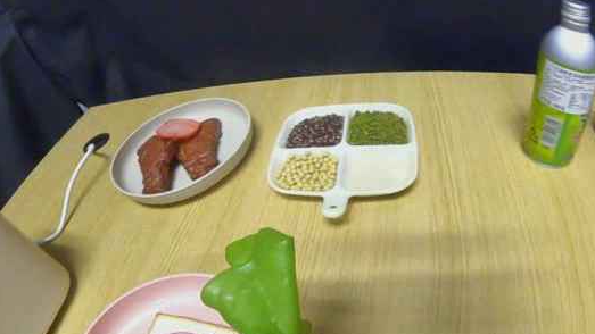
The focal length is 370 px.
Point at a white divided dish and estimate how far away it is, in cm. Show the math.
Position in the image: (373, 166)
Opposite edges: (269, 164), (418, 157)
Size in the image = √((418 − 269)² + (164 − 157)²) = 149 px
Physical size ≈ 16.1 cm
Depth = focal length × physical size / size in the image = 370 × 16.1 / 149 = 40.0 cm
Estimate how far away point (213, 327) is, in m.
0.266
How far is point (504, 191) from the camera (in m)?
0.312
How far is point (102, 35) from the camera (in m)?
0.777
